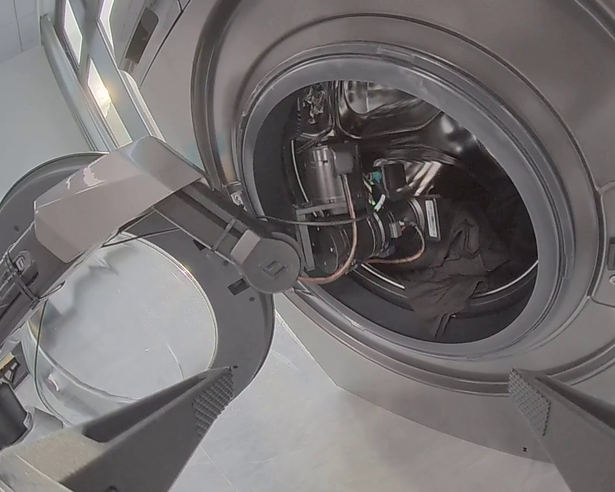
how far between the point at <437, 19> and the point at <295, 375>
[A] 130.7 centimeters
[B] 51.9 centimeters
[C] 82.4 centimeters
[C] 82.4 centimeters
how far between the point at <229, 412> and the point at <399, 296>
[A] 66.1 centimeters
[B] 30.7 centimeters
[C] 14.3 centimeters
[A] 66.1 centimeters
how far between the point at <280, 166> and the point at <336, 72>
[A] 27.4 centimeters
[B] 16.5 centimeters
[B] 16.5 centimeters
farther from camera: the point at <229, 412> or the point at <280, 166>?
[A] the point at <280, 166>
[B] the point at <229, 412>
[B] the point at <229, 412>
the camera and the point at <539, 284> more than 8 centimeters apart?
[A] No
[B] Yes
[B] Yes
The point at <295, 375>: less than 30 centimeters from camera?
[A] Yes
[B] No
[B] No
